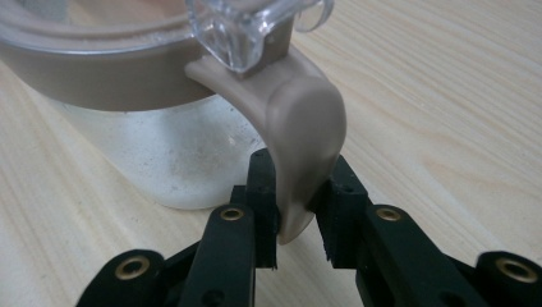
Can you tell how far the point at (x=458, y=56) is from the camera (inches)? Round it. 7
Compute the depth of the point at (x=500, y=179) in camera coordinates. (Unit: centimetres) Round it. 14
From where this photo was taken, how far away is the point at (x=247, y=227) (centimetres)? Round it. 6
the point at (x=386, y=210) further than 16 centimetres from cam No
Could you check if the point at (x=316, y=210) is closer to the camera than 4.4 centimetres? No
